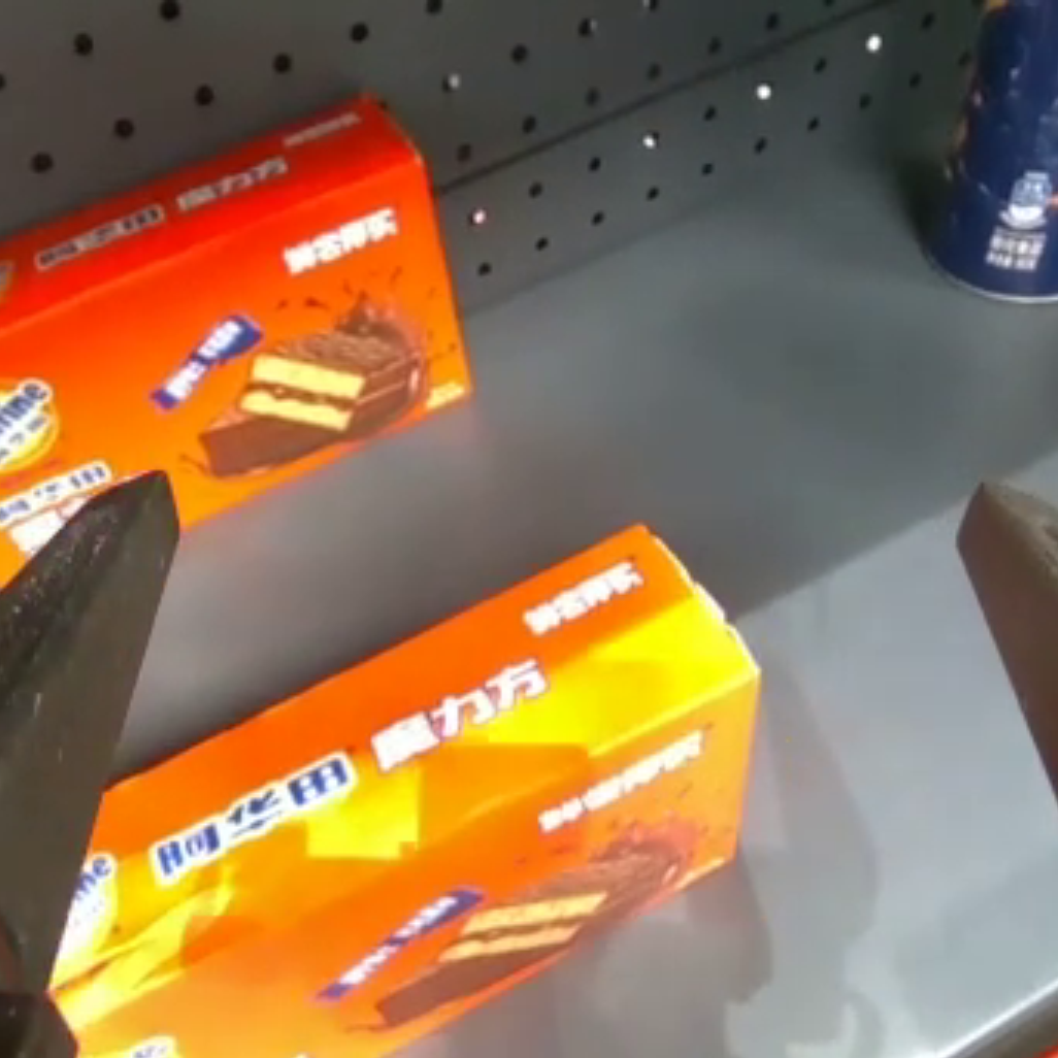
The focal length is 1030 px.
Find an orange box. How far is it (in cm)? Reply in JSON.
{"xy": [202, 335], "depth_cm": 29.9}
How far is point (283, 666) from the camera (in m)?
0.315
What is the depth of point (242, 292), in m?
0.294
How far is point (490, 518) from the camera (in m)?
0.335
